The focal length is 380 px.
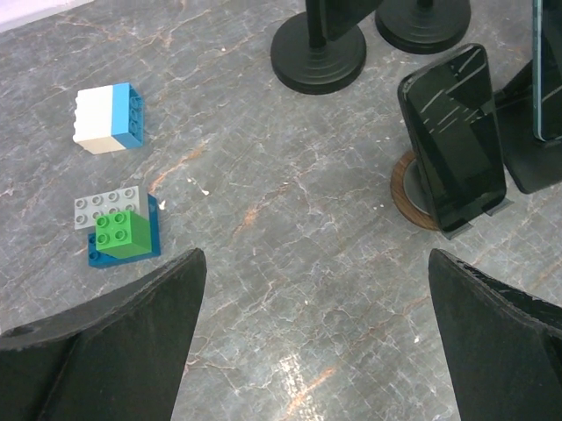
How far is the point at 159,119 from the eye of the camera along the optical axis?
45.2cm

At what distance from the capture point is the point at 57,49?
0.510m

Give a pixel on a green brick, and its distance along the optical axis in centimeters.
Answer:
(123,233), 35.1 centimeters

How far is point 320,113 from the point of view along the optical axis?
0.423m

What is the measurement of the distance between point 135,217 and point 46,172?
164 mm

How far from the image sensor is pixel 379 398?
0.323 metres

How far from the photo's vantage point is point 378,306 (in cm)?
34.8

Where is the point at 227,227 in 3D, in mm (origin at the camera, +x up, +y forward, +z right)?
(-18, 397, -53)

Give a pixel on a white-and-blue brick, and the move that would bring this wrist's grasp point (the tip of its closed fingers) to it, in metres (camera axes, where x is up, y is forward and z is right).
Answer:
(106, 117), offset (0.119, 0.277, -0.199)

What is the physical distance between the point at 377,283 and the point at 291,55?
270 mm

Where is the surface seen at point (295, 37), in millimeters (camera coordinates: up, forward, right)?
(201, 440, 18)

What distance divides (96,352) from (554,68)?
34.5 cm

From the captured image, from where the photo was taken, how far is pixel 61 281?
408 millimetres

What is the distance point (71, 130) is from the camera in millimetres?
467

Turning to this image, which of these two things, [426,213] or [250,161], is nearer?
[426,213]

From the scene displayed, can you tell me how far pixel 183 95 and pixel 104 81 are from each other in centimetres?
10.5

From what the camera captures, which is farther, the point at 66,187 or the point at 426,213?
the point at 66,187

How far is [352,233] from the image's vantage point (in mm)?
373

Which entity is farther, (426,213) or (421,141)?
(426,213)

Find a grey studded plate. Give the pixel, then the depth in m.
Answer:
[106, 208], 0.380 m
